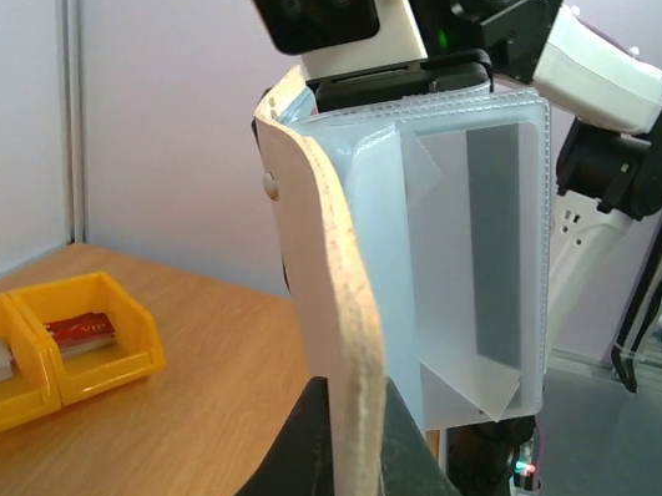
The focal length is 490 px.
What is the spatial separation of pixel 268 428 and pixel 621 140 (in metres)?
0.48

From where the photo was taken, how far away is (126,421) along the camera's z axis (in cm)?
56.4

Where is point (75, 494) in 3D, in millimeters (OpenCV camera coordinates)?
(-242, 234, 476)

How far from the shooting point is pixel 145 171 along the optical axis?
887mm

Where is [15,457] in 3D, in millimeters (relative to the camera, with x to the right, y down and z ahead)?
(-315, 210, 501)

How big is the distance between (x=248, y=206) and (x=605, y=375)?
2.158 ft

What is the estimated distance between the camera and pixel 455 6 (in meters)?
0.26

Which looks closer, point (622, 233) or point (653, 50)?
point (622, 233)

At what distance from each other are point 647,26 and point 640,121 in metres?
0.35

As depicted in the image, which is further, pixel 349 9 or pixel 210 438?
pixel 210 438

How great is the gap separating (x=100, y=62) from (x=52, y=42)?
74mm

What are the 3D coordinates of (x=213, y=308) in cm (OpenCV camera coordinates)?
(-18.9, 9.8, 80.1)

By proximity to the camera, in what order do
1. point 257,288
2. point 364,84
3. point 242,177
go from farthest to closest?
1. point 257,288
2. point 242,177
3. point 364,84

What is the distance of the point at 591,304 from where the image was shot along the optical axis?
783 mm

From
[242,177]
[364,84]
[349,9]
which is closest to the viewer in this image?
[349,9]

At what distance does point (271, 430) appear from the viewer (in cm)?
58.2

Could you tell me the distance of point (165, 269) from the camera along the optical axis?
892mm

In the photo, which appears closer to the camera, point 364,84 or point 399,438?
point 399,438

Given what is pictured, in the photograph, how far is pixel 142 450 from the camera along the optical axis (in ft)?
1.75

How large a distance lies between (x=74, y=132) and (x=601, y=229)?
85.5 cm

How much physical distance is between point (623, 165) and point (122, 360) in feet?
1.88

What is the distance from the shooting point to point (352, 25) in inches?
6.95

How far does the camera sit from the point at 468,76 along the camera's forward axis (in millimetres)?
181
